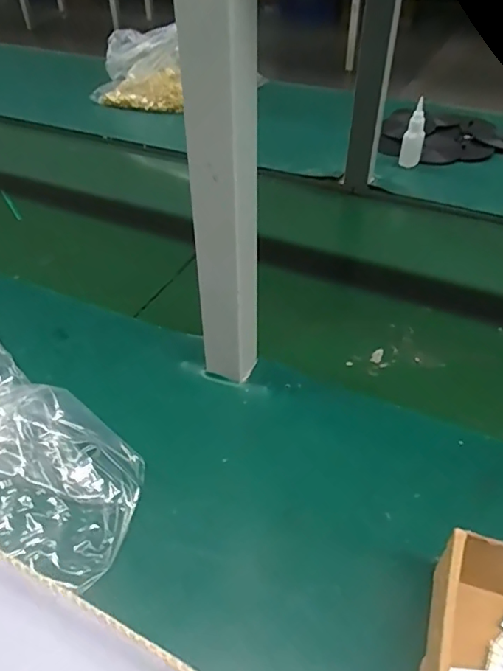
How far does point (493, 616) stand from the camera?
0.344m

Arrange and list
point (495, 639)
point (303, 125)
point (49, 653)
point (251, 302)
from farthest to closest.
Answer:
1. point (303, 125)
2. point (251, 302)
3. point (495, 639)
4. point (49, 653)

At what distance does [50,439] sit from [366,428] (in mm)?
274

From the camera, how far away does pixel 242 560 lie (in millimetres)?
388

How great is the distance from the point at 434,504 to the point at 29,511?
1.045 ft

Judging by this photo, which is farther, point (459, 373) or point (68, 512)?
point (459, 373)

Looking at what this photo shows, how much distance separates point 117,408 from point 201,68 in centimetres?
31.7

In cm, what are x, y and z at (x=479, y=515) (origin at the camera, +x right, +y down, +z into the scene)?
(17.6, 13.9, 40.4)

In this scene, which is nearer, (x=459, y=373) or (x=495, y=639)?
(x=495, y=639)

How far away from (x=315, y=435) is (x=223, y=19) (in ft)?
1.057

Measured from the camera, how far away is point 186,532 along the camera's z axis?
0.400 meters

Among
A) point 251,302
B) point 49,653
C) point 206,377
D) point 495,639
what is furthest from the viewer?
point 206,377

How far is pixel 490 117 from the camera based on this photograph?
96.5 cm

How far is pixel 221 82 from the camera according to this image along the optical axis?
12.70 inches

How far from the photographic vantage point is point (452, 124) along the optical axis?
93.3 cm

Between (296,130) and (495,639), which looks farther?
(296,130)

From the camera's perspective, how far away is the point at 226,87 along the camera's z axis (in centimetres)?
32.4

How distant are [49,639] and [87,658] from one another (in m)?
0.022

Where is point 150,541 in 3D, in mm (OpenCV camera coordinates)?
(-75, 153, 388)

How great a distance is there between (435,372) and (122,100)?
2.721 ft

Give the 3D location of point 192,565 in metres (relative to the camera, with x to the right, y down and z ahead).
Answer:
(-0.043, 0.168, 0.383)

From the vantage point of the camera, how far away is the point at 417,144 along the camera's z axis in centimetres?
81.9

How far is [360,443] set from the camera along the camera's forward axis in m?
0.453
